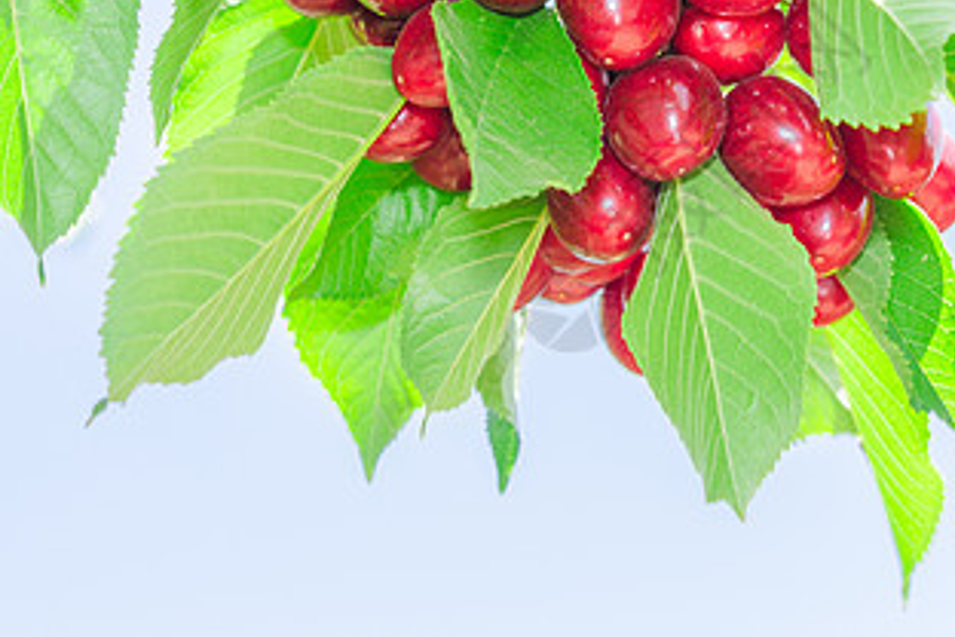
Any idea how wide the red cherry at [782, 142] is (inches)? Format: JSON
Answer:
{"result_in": 1}
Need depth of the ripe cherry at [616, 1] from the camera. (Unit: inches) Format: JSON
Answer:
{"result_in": 16}
